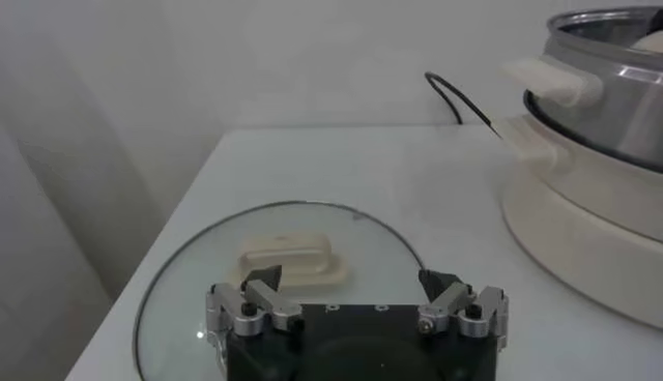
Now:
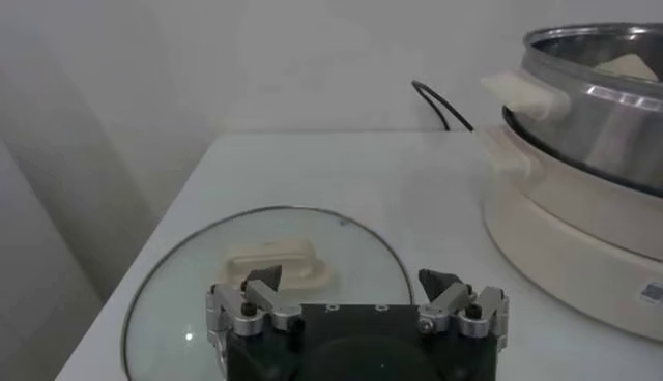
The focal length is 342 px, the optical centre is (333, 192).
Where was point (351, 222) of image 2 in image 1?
[365, 216]
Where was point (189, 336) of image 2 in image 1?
[199, 335]
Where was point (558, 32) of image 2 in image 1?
[583, 17]
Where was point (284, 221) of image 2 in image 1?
[296, 216]
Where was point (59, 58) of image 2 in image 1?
[66, 54]
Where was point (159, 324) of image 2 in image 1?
[170, 322]
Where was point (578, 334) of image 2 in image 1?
[608, 332]
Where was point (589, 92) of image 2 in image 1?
[622, 74]
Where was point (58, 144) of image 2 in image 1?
[66, 142]
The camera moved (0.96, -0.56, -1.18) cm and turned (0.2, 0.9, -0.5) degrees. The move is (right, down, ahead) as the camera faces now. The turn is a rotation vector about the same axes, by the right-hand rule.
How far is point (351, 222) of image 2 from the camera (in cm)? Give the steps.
In image 1: (365, 216)
Lens distortion: small
Corrected for the turn = (365, 216) rotated by (-0.2, -0.9, 0.5) degrees = (359, 217)
Disparity in x = 359 - 351 = 8 px, too small to triangulate
Depth ≈ 43.9 cm
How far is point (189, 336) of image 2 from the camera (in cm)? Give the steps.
In image 1: (199, 335)
Lens distortion: small
Corrected for the turn = (199, 335) rotated by (-0.2, -0.9, 0.5) degrees = (191, 336)
Disparity in x = 191 - 189 = 2 px, too small to triangulate
Depth ≈ 30.6 cm
